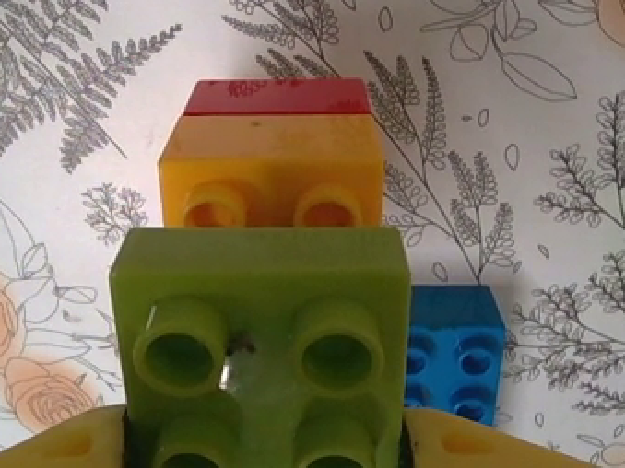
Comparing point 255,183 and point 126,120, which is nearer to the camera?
point 255,183

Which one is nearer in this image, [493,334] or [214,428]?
[214,428]

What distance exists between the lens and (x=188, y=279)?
76 mm

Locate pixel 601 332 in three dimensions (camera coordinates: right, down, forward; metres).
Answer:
(0.080, 0.027, 0.209)

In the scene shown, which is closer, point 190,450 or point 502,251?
point 190,450

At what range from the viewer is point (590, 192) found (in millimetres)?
188

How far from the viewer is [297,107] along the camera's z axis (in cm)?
12.0

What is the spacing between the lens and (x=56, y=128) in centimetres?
17.8

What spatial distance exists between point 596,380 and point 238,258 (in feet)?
0.558

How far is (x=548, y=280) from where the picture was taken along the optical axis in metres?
0.201

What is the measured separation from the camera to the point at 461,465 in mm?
78

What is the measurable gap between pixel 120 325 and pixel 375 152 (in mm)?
44

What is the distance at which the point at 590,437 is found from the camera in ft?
0.748

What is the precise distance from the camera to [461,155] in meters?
0.183

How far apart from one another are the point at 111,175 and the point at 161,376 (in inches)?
4.63

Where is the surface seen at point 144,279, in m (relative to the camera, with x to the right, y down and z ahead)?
(-0.018, 0.005, 0.075)

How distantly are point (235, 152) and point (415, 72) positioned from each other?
8.3cm
